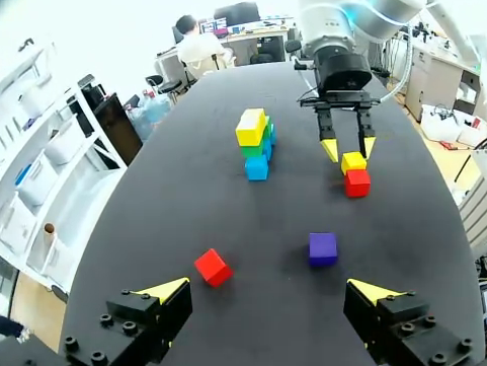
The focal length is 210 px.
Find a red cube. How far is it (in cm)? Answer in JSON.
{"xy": [215, 271], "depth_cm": 23.2}
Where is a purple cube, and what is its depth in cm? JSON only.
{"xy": [323, 250], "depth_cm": 22.9}
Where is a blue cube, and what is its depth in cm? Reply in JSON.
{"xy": [255, 164], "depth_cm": 32.6}
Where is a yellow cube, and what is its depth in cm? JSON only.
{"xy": [251, 126], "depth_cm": 29.1}
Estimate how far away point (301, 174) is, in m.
0.343
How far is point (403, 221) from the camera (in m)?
0.264
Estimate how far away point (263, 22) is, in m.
2.016
